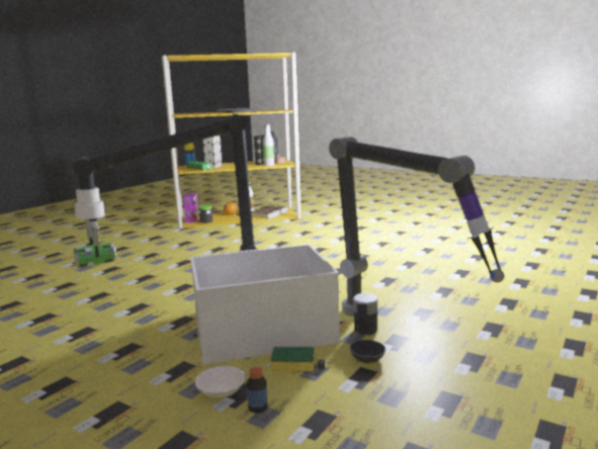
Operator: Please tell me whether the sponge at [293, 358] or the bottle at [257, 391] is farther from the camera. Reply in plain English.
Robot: That's the sponge.
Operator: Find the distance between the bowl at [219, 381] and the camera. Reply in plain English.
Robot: 1.32 meters.
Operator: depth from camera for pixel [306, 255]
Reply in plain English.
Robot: The camera is 1.73 meters from pixel [306, 255].
